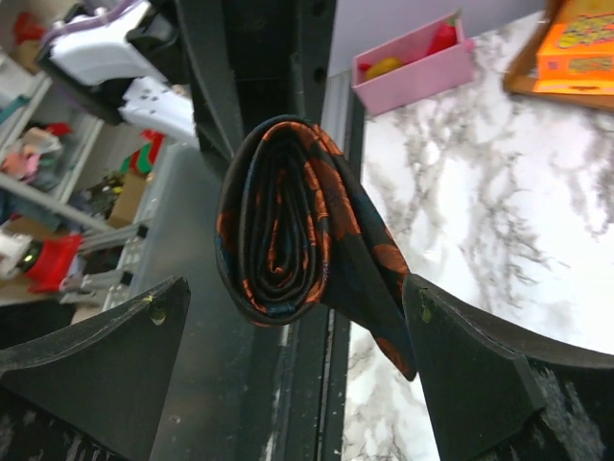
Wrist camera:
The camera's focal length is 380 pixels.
Query: How far back from the lens is point (x=397, y=109)? (in centimetres) Reply in plain English.
Result: It's about 62.2 cm away.
Query: Which is at a greater distance from the camera, point (x=112, y=240) or point (x=14, y=148)? Reply in plain English.
Result: Point (x=14, y=148) is the more distant one.
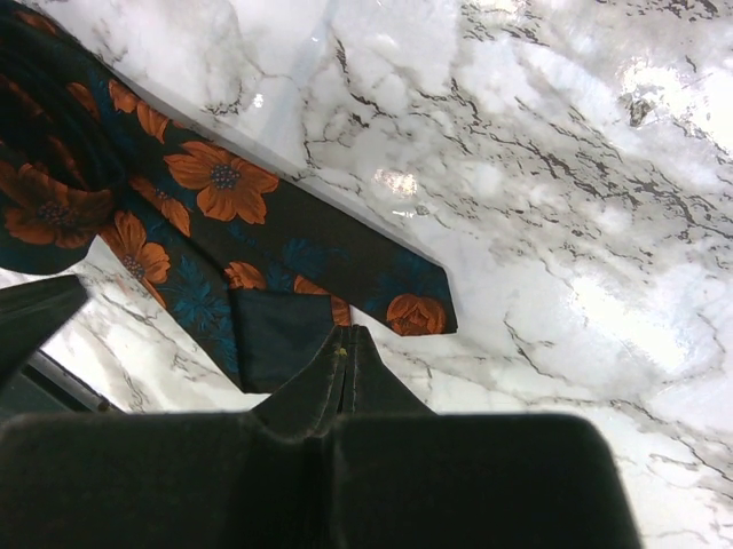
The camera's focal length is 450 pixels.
Query: How far back from the lens is point (x=124, y=363)? (in centimetres) Reply in plain English.
Result: It's about 25.3 cm away.
Query: Which is at a greater distance from the camera, point (x=186, y=54) or point (x=227, y=273)? Reply in plain English.
Result: Point (x=227, y=273) is the more distant one.
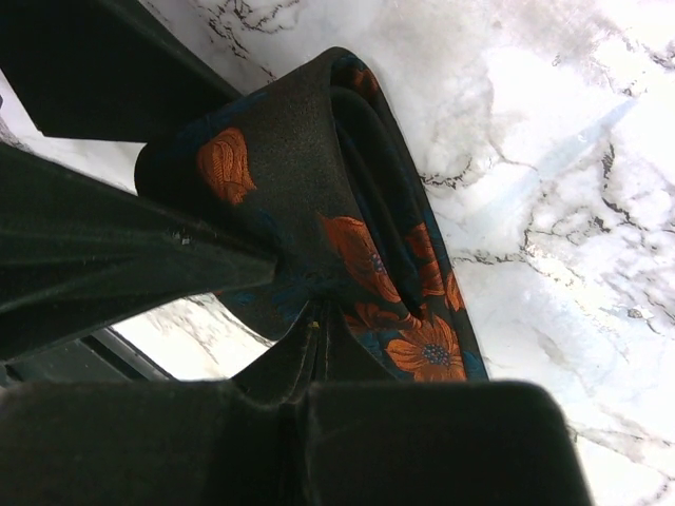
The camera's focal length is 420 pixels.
Query: How far back from the lens is point (x=8, y=150)? (in centimetres) Reply in plain English.
Result: It's about 7.2 cm away.
Query: Which is at a greater distance from the camera, point (x=289, y=45) or point (x=217, y=150)? Reply in plain English.
Result: Point (x=289, y=45) is the more distant one.
